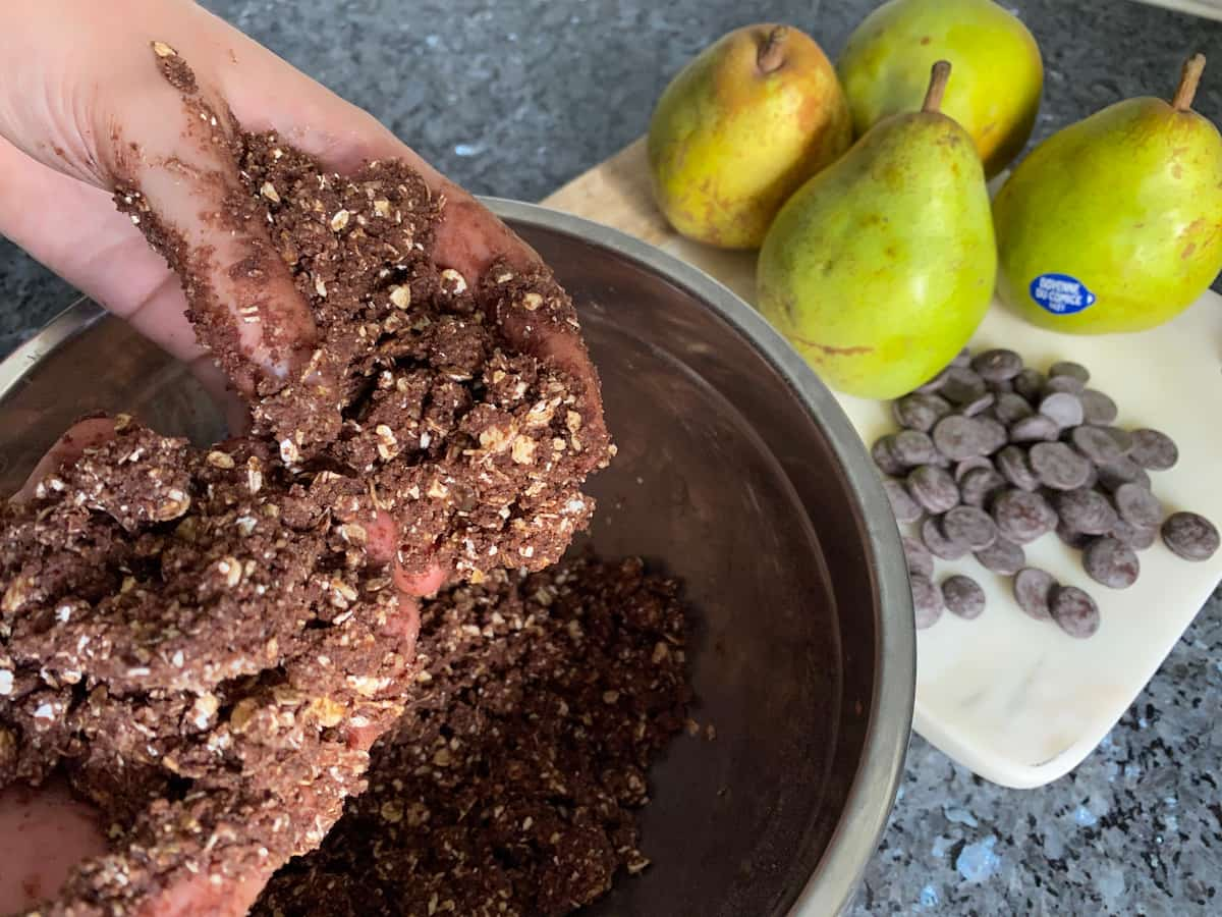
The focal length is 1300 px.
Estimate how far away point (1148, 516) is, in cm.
41.7
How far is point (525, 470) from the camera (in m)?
0.305
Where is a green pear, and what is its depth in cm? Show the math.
Position in the image: (884, 255)
Edge pixels: (832, 386), (947, 63)
Size in the image = √((947 - 832)² + (386 - 63)²) = 343 px
Actual size ≈ 10.8 cm
Distance from the camera = focal length · actual size / size in the image = 1300 · 10.8 / 343 = 40.9 cm
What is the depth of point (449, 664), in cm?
37.7
